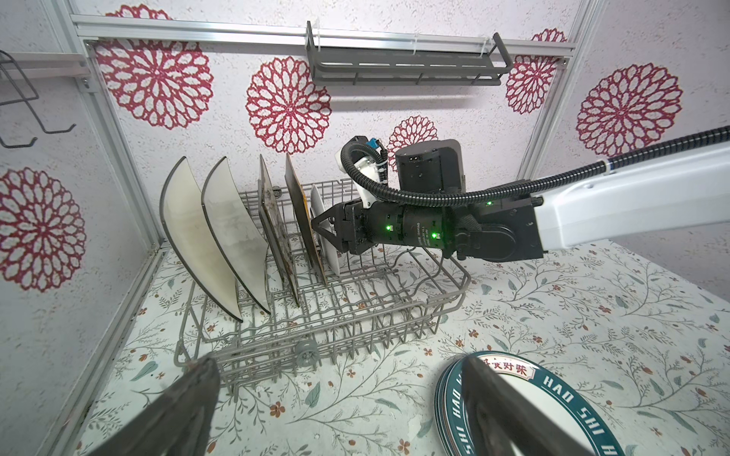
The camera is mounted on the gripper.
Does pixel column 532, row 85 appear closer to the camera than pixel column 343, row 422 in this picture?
No.
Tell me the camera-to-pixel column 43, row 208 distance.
About 38.7cm.
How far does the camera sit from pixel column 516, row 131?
About 84.9cm.
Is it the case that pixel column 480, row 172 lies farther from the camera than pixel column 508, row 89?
Yes.
